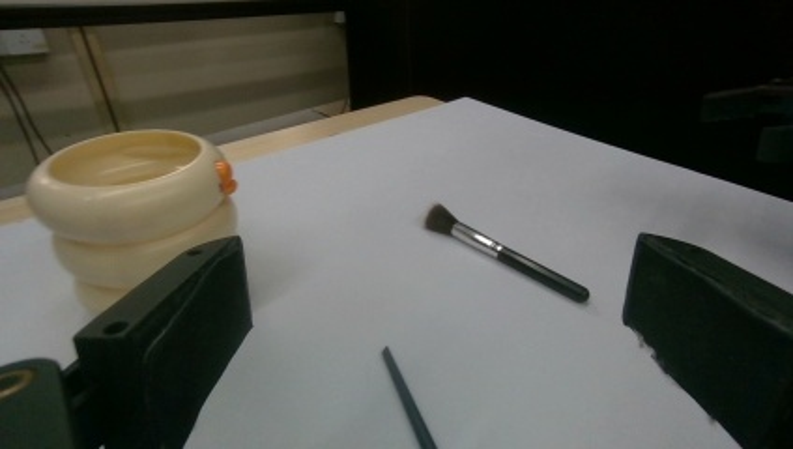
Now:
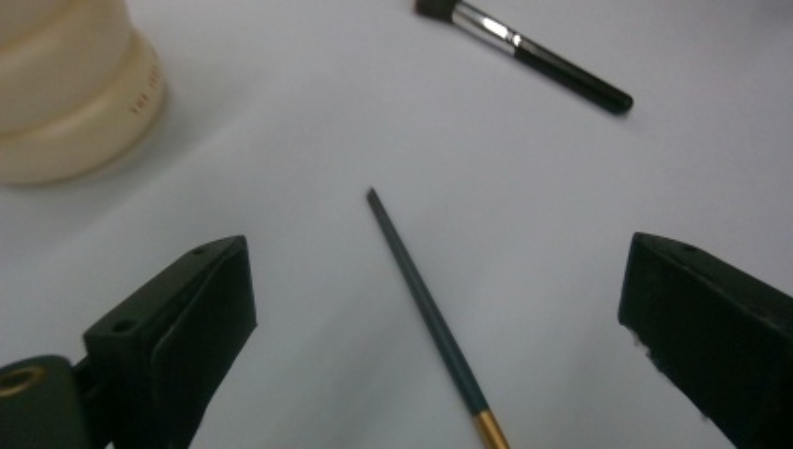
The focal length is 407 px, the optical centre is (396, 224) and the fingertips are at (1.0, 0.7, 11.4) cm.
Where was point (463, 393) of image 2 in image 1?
out of view
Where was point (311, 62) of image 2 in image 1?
[347, 257]
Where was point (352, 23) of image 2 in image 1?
[379, 233]
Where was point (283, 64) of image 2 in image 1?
[327, 258]
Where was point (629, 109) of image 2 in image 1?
[587, 298]
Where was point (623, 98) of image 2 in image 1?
[582, 290]
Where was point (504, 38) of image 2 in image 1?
[489, 246]
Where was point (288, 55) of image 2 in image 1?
[332, 252]
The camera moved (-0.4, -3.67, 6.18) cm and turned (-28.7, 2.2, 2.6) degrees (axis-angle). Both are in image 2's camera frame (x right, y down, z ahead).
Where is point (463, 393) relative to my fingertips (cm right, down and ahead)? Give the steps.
In image 1: out of view, so can't triangulate
Depth ~ 15.9 cm
Right of the camera = (x - centre x) * depth / focal length = (463 - 396) * 15.9 / 407 = 2.6 cm
Down from the camera = (y - centre y) * depth / focal length = (393 - 224) * 15.9 / 407 = 6.6 cm
Offset = (right, down, depth) - fingertips = (2.6, 6.6, 15.9) - (1.0, 0.7, 11.4) = (1.6, 5.9, 4.5) cm
Would closing now pinch that exact spot? no
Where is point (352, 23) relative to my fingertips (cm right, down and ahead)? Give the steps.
In image 1: (379, 233)
Lens distortion: small
With the camera's turn undone = (379, 233) rotated by (28.7, -2.2, -2.6) degrees = (355, 14)
Shift in y = 14 - 23 = -9 px, too small to triangulate
Depth ~ 25.6 cm
Right of the camera ~ -2.8 cm
Down from the camera ~ -12.8 cm
Offset = (right, down, depth) - fingertips = (-2.8, -12.8, 25.6) - (1.0, 0.7, 11.4) = (-3.8, -13.5, 14.2) cm
Would closing now pinch that exact spot? no
